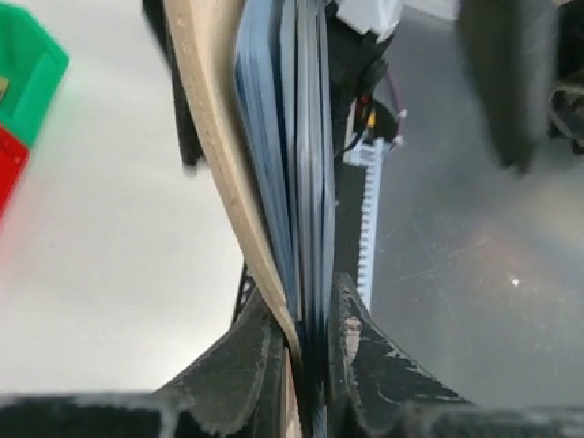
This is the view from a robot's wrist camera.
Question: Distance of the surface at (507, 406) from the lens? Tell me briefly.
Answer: Roughly 579mm.

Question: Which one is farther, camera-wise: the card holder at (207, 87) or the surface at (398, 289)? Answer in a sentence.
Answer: It would be the surface at (398, 289).

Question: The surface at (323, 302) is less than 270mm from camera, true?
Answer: yes

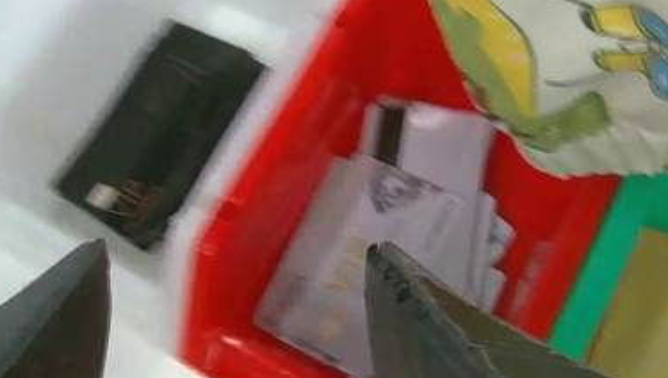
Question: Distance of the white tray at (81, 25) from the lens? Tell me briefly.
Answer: Roughly 340mm.

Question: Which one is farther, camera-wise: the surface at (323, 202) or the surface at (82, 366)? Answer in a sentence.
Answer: It would be the surface at (323, 202).

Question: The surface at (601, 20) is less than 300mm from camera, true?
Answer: yes

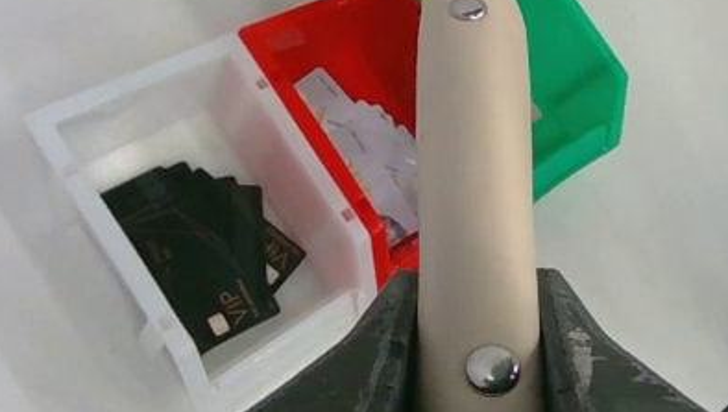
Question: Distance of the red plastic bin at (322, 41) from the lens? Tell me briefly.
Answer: Roughly 529mm.

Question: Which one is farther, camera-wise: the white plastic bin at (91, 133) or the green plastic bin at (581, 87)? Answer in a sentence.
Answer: It would be the green plastic bin.

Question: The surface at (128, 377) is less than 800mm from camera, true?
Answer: yes

